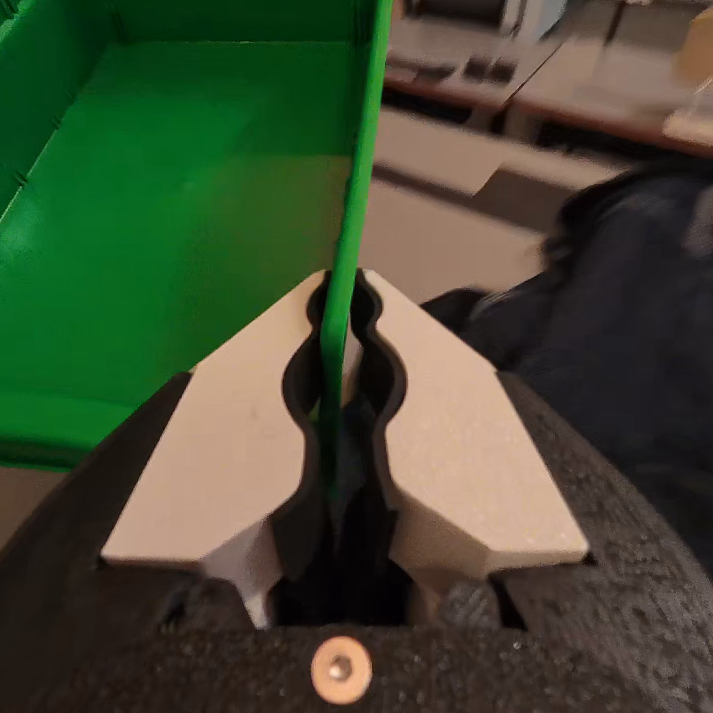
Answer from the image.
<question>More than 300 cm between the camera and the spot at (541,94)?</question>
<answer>No</answer>
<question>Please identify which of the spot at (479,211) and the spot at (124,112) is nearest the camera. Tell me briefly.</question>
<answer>It's the spot at (124,112).</answer>
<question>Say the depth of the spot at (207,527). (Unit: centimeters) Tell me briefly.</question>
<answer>Approximately 6.9 cm.</answer>
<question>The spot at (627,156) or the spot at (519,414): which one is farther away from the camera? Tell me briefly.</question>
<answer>The spot at (627,156) is further.</answer>
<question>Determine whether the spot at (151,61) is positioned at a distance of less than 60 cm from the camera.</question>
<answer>Yes</answer>
